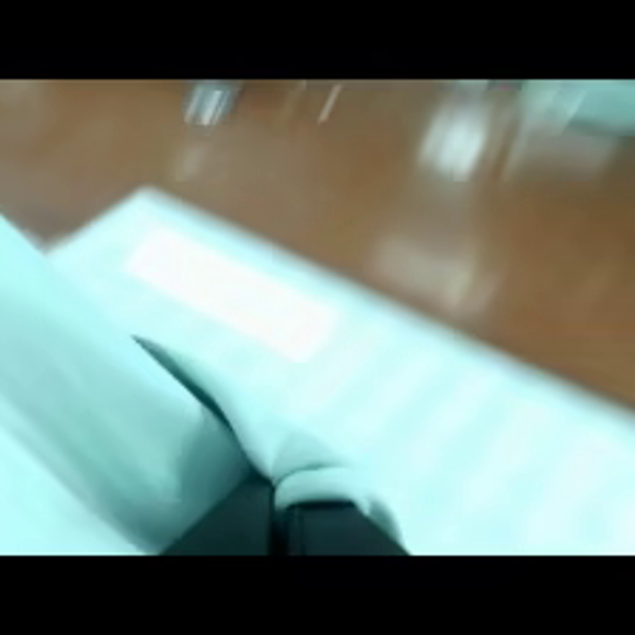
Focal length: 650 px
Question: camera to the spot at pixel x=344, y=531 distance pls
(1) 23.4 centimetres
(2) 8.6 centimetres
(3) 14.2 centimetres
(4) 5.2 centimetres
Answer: 3

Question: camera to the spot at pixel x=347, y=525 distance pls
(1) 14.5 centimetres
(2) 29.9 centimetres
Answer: 1

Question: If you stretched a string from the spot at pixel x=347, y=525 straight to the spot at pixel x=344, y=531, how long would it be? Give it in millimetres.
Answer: 3 millimetres.

